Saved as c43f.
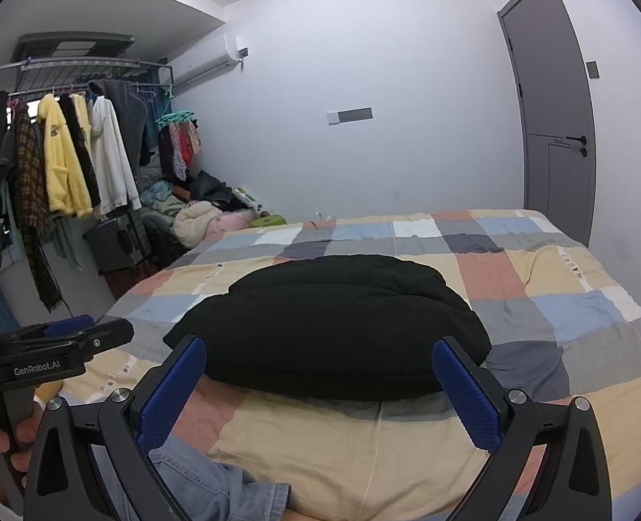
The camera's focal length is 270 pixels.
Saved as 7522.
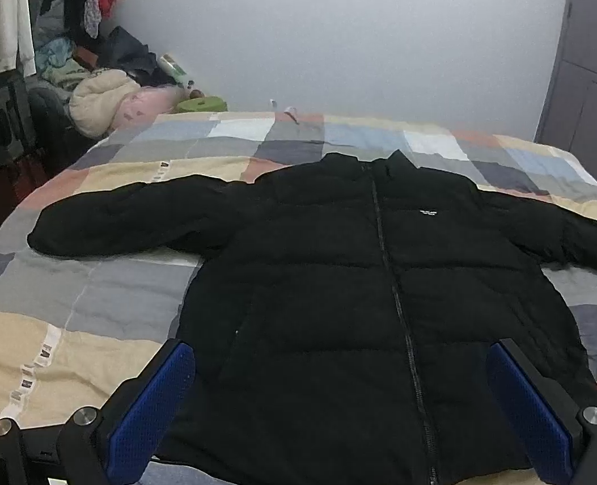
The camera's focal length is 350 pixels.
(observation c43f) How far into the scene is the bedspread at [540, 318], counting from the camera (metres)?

0.44 metres.

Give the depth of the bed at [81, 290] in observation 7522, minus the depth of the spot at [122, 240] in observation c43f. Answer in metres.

-1.12 metres.

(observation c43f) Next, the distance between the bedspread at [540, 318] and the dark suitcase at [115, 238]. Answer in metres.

2.36 metres.

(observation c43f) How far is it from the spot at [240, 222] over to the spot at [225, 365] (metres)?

1.79 metres.

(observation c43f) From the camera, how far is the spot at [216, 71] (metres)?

1.84 metres.

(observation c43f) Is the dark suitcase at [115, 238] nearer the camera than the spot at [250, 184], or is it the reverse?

The dark suitcase at [115, 238].

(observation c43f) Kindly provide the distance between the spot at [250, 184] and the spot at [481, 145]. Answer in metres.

1.94 metres.

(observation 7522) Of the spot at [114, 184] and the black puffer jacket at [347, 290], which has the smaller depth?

The black puffer jacket at [347, 290].

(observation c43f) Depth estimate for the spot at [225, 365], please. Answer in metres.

0.43 metres.

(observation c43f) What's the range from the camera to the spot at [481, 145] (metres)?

1.67 metres.

